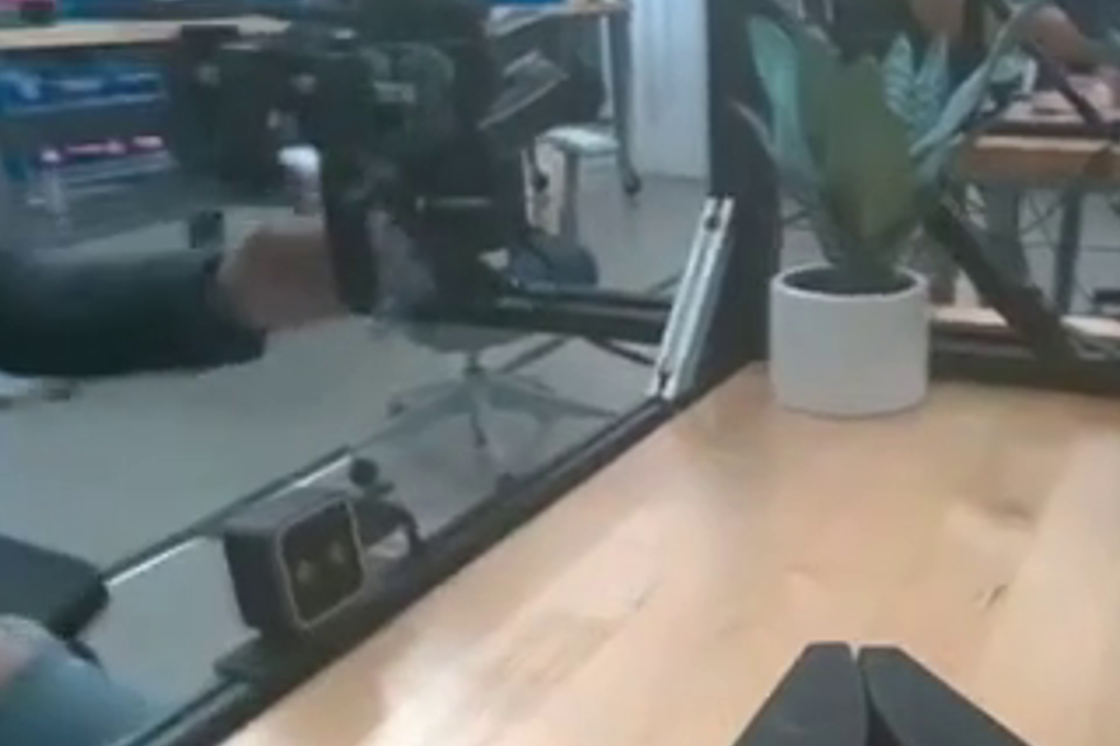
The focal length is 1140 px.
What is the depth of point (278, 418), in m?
3.12
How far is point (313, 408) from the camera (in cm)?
318.4
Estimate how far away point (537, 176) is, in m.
0.92
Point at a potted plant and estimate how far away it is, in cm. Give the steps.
Location: (869, 120)
Edge pixels: (883, 56), (888, 409)
Apparent size = √((888 − 883)² + (409 − 56)²) = 353 px
True size ≈ 20.2 cm
Distance = focal length × true size ÷ apparent size = 1140 × 20.2 ÷ 353 = 65.2 cm
